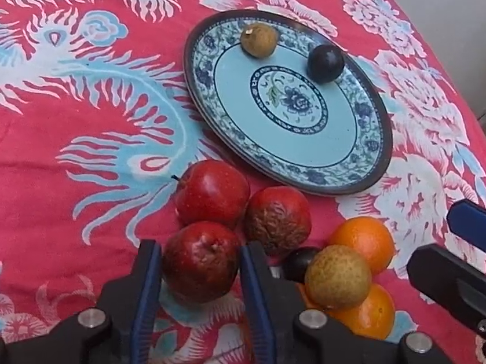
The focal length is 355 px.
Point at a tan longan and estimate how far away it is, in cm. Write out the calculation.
Location: (259, 41)
Edge pixels: (240, 32), (276, 48)
Size in pixels = sqrt((276 - 240)^2 + (48 - 32)^2) = 39 px
Real size: about 2.5 cm
Depth = focal length * real size / size in pixels = 355 * 2.5 / 39 = 22.8 cm
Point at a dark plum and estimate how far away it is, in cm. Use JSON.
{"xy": [325, 63], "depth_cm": 22.4}
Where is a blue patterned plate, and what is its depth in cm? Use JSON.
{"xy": [334, 147], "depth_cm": 20.8}
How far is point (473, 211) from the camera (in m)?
0.130
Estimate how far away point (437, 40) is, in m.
0.592
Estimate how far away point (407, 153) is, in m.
0.234
